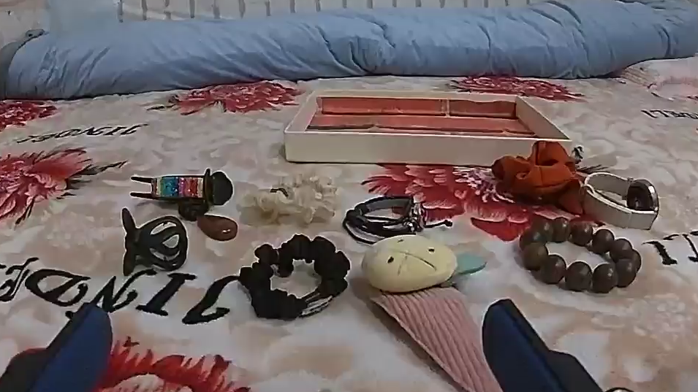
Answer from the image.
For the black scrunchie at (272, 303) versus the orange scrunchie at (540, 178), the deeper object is the orange scrunchie.
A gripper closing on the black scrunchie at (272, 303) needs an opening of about 65 mm.
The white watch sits 312 mm from the camera.
